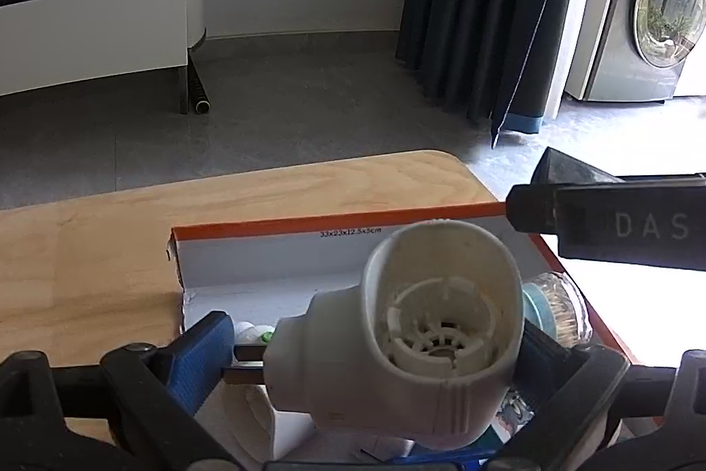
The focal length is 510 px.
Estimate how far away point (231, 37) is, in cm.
151.8
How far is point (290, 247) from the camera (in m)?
0.305
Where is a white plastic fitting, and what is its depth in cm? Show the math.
Position in the image: (410, 352)
Edges: (307, 310), (518, 347)
Size in pixels = √((518 − 307)² + (347 − 310)²) = 214 px
Real size ≈ 5.0 cm
Depth = focal length × real size ÷ size in pixels = 510 × 5.0 ÷ 214 = 11.9 cm
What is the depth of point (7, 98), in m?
1.228
